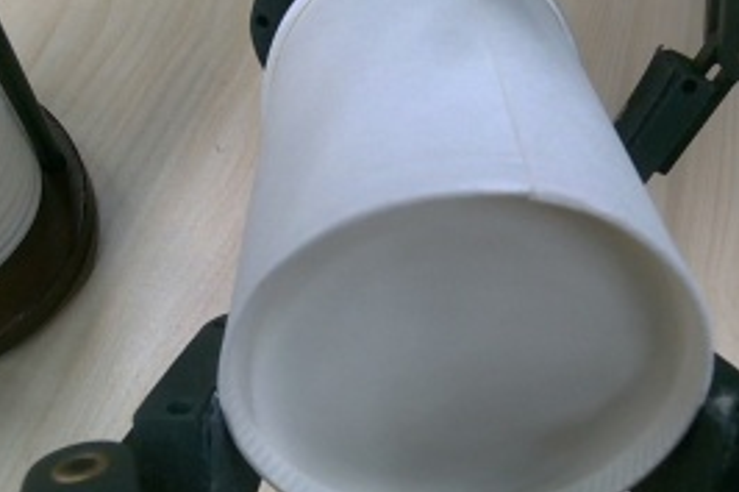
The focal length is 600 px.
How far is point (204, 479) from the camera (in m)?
0.072
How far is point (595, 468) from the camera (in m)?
0.079
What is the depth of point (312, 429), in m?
0.076
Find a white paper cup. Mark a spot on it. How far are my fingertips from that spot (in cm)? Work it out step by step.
Where the fingertips would meet: at (433, 346), depth ≈ 11.2 cm
White paper cup: at (470, 351), depth ≈ 7.1 cm
Forward = object depth − fingertip depth = 7.1 − 11.2 = -4.1 cm
Right of the fingertips ≈ 0.1 cm
Down from the fingertips ≈ -0.2 cm
Distance = √(forward² + right² + down²) = √((-4.1)² + 0.1² + (-0.2)²) = 4.1 cm
